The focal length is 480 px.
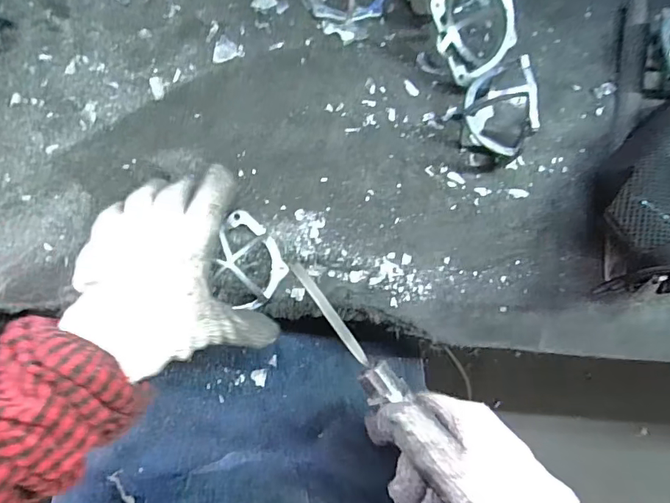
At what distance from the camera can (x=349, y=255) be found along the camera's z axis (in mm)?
430

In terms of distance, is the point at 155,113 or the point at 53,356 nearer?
the point at 53,356

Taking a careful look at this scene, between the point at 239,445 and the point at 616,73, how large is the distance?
0.517 m

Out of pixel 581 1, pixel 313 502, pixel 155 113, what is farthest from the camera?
pixel 581 1

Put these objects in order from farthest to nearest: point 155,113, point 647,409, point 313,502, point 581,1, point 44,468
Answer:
point 647,409 → point 581,1 → point 155,113 → point 313,502 → point 44,468

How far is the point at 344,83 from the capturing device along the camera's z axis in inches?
17.64

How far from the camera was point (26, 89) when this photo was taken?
1.340 ft

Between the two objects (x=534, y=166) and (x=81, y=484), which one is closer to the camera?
(x=81, y=484)

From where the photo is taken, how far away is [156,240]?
0.351 meters

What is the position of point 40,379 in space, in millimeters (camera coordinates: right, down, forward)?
(-174, 75, 276)

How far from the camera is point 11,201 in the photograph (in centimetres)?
40.1

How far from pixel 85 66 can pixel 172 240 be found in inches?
7.99

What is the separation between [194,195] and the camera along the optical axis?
368mm

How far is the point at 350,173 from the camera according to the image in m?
0.439

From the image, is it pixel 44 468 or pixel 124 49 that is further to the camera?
pixel 124 49

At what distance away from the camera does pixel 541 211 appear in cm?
45.3

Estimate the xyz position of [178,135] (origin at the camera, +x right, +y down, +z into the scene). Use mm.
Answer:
(-142, -106, 425)

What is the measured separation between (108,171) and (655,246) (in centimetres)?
45.0

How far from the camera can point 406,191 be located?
0.441 meters

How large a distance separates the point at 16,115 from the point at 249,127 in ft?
0.663

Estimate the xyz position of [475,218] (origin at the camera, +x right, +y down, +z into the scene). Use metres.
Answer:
(0.130, -0.031, 0.446)

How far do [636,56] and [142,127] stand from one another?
48.8 cm

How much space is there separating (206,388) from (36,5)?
1.282 feet
